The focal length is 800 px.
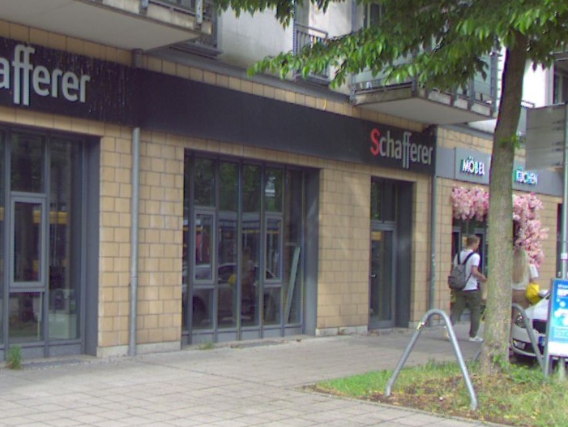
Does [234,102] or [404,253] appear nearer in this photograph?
[234,102]

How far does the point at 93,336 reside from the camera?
10.9 meters

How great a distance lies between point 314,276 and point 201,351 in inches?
159

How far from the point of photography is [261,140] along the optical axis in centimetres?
1341

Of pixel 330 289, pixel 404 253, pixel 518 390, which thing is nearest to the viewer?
pixel 518 390

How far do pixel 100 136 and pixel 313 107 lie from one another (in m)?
4.76

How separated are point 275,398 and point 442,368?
9.25 ft

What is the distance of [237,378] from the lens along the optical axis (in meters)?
9.43

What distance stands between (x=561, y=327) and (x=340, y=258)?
5.45 meters

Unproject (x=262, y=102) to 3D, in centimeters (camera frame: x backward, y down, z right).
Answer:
(-1343, -172, -39)

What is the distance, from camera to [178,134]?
12.1m

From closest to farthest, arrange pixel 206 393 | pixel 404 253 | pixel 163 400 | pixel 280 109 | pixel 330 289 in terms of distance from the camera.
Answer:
1. pixel 163 400
2. pixel 206 393
3. pixel 280 109
4. pixel 330 289
5. pixel 404 253

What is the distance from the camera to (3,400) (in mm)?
7302

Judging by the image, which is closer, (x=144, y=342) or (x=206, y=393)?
(x=206, y=393)

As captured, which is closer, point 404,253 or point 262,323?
point 262,323

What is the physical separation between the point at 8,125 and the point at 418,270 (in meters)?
10.2

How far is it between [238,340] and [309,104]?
4.10 metres

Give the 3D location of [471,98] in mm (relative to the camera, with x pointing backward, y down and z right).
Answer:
(-16737, -2068, 3394)

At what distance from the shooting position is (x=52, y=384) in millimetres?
8361

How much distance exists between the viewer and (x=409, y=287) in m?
17.9

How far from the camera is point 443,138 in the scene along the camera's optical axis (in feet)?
61.7

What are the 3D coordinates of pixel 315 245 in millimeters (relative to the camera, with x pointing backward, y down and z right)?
(-15291, 572, 518)

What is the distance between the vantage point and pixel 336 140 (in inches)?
599
